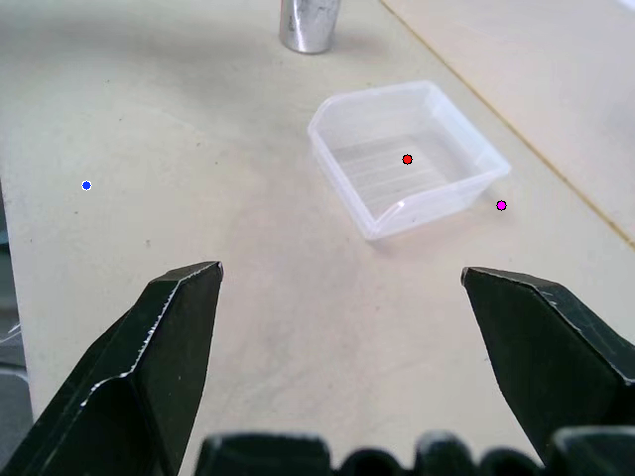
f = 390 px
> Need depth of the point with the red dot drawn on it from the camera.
30.9 centimetres
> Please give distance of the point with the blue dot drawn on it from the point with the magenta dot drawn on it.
29.2 centimetres
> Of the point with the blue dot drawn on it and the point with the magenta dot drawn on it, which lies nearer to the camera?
the point with the blue dot drawn on it
